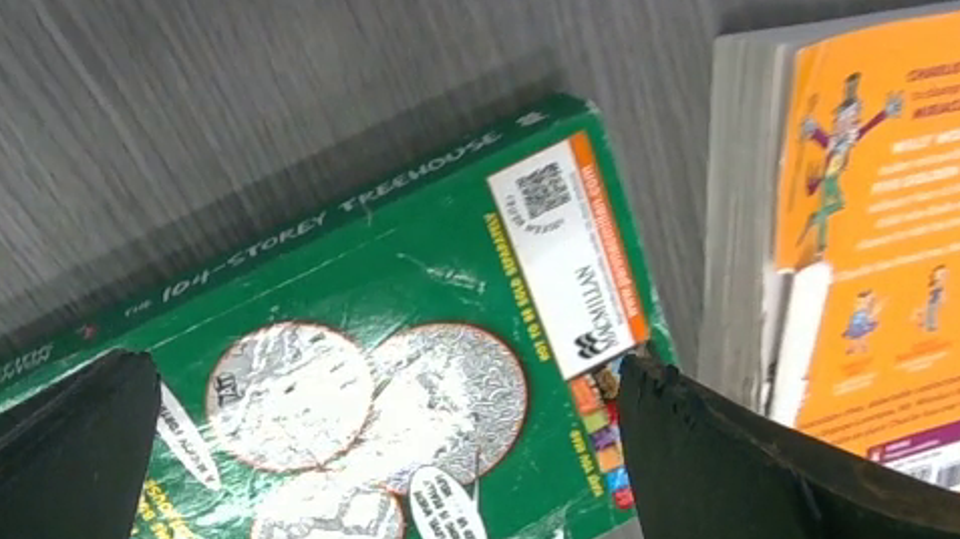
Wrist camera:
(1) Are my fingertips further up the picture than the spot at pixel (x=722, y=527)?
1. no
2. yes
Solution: 2.
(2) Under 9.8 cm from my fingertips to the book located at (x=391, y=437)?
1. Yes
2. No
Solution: 1.
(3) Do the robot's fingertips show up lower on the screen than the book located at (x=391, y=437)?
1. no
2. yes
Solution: 1.
